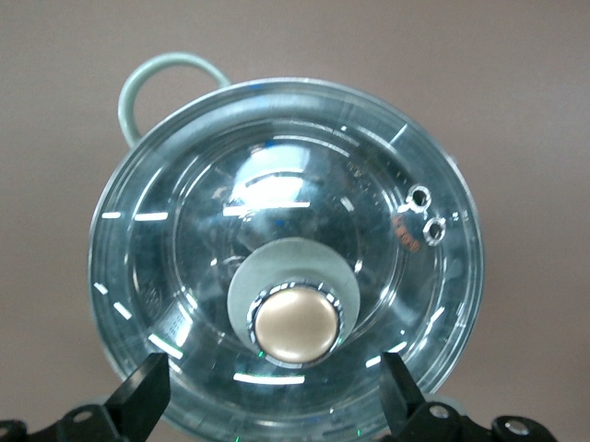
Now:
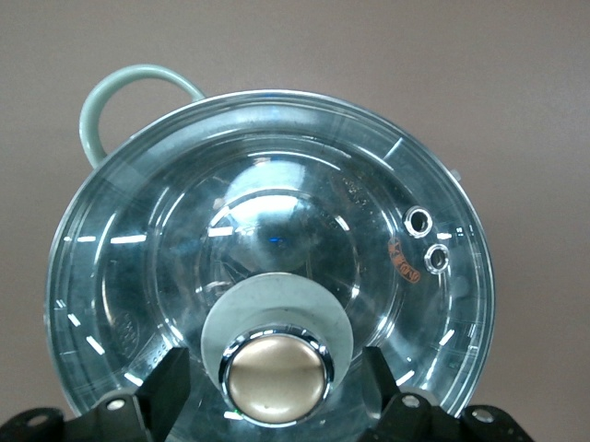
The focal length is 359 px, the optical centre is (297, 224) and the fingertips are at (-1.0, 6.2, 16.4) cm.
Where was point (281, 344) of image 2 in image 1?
[301, 296]
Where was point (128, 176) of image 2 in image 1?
[160, 155]
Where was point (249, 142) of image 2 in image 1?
[265, 126]
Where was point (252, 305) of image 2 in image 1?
[273, 265]
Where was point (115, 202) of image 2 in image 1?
[146, 180]
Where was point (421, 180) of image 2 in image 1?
[422, 163]
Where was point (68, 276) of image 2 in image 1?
[104, 249]
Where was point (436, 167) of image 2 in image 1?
[436, 151]
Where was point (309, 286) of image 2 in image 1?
[323, 251]
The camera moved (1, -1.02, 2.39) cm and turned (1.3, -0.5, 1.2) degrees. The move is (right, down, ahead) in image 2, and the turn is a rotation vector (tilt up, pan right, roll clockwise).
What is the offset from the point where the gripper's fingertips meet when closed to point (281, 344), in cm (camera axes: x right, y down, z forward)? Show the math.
Same point in image 1: (301, 296)
Lens distortion: small
With the camera's turn undone = (301, 296) rotated by (-1.3, 0.5, -1.2) degrees = (306, 304)
Disparity in y = 304 - 344 = -40 px
Pixels from centre = 304 - 224 = 80 px
Depth = (focal length × move down - pixels from centre × move ahead) / disparity = (359 × (-1.02) - 80 × 2.39) / (-40) = (-366.18 - 191.2) / (-40) = -557.38 / (-40) = 13.9 cm
Right of the camera = (x - centre x) × depth / focal length = (281 - 297) × 13.9 / 359 = -0.6 cm
Down from the camera = (y - centre y) × depth / focal length = (344 - 224) × 13.9 / 359 = 4.6 cm
Offset = (right, down, depth) - fingertips = (-0.6, 4.6, 13.9) - (-1.0, 6.2, 16.4) = (0.4, -1.6, -2.5) cm
Would the fingertips close on that exact spot? maybe
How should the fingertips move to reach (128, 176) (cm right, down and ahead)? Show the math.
Same point in image 1: (160, 155)
Lens distortion: small
With the camera's turn undone = (160, 155) rotated by (-1.3, 0.5, -1.2) degrees = (163, 166)
Disparity in x = 163 - 128 = 35 px
Pixels from centre = 163 - 297 = -134 px
Depth = (focal length × move right - pixels from centre × move ahead) / disparity = (359 × 1 - (-134) × 2.39) / 35 = (359 - (-320.26)) / 35 = 679.26 / 35 = 19.4 cm
Right of the camera = (x - centre x) × depth / focal length = (128 - 297) × 19.4 / 359 = -9.1 cm
Down from the camera = (y - centre y) × depth / focal length = (176 - 224) × 19.4 / 359 = -2.6 cm
Offset = (right, down, depth) - fingertips = (-9.1, -2.6, 19.4) - (-1.0, 6.2, 16.4) = (-8.1, -8.8, 3.0) cm
Would the fingertips close on that exact spot? no
